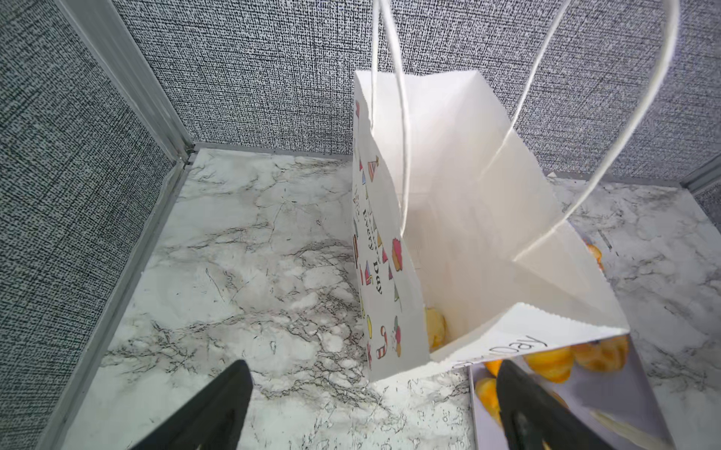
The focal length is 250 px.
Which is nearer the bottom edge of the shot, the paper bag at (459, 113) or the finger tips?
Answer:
the finger tips
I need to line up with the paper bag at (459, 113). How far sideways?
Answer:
0.089 metres right
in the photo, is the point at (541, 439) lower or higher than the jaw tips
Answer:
lower
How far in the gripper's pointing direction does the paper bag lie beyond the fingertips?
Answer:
0.204 metres
